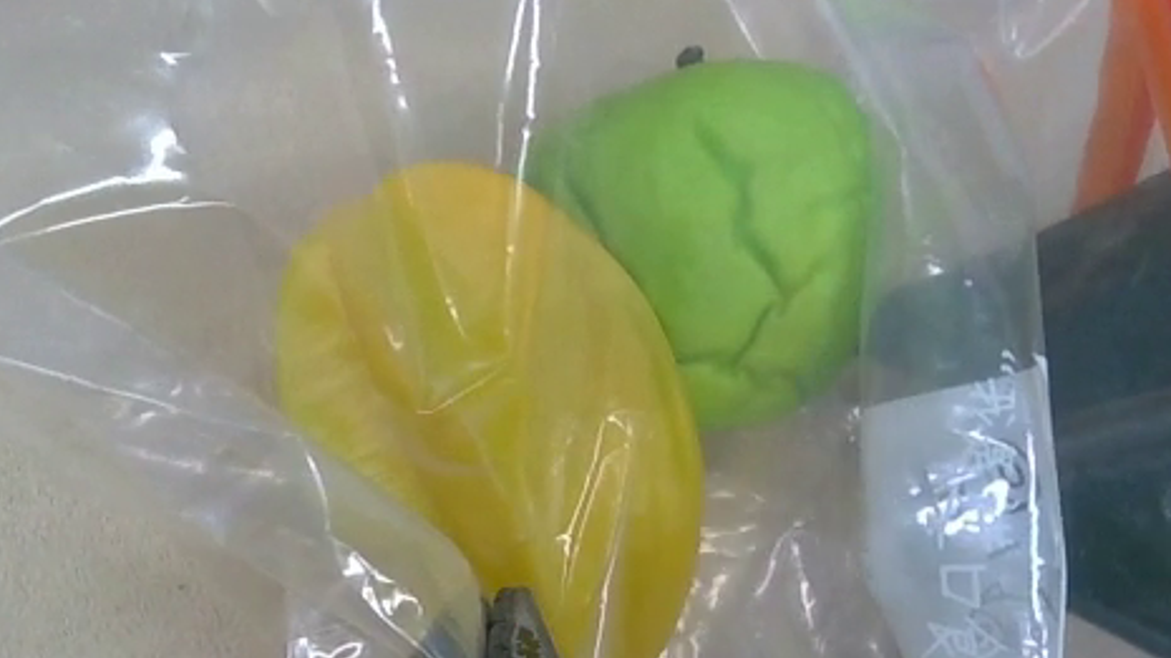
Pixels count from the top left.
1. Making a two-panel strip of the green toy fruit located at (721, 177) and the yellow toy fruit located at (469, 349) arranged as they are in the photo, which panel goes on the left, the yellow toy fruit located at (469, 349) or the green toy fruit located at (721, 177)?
the yellow toy fruit
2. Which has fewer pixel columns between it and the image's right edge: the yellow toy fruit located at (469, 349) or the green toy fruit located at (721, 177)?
the green toy fruit
